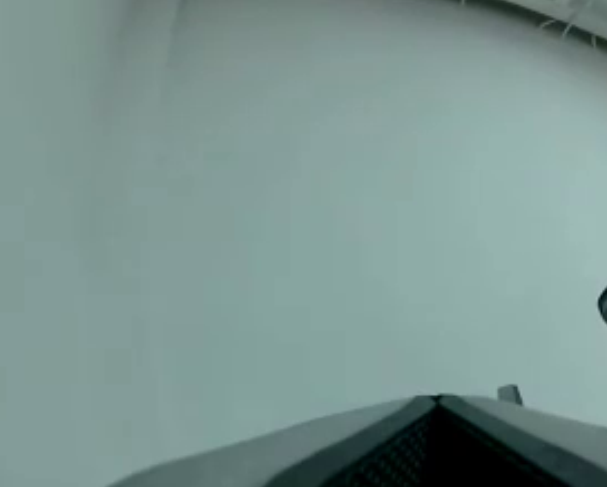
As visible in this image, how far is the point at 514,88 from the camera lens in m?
1.084

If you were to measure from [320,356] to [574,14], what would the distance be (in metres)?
2.064

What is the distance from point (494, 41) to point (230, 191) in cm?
127.1

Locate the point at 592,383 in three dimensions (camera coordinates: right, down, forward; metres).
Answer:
(0.843, 0.451, 0.730)

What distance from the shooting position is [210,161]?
0.870m

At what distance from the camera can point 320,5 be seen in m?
1.108

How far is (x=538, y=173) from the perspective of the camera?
0.956 meters

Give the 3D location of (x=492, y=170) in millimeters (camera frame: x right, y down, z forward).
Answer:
(585, -238, 937)

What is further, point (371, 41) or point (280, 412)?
point (371, 41)

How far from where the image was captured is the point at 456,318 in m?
0.779

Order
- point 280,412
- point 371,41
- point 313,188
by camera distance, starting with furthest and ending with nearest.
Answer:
point 371,41
point 313,188
point 280,412

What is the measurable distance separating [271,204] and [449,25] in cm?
108.6

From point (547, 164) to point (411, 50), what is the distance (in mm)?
660

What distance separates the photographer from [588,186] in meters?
0.965

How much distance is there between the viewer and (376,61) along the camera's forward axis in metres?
1.038

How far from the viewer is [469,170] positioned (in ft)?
3.041

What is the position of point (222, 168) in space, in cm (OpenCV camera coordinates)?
(-20.6, -18.3, 86.7)

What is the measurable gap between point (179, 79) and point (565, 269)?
51.62 inches

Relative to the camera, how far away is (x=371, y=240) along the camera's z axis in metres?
0.832

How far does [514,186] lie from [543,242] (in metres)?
0.210

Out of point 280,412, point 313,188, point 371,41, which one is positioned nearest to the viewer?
point 280,412

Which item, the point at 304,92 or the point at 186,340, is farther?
the point at 304,92

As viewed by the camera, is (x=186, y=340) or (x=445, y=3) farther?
(x=445, y=3)
